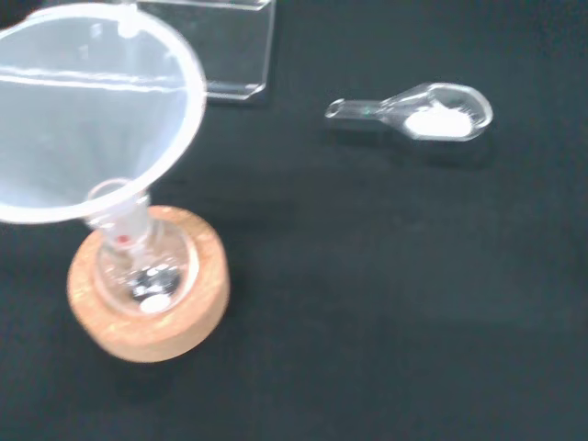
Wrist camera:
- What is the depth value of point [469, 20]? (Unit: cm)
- Approx. 44.1 cm
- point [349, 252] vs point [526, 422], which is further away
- Point [349, 252]
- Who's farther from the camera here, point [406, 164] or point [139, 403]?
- Point [406, 164]
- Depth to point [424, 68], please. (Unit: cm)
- Approx. 41.4 cm
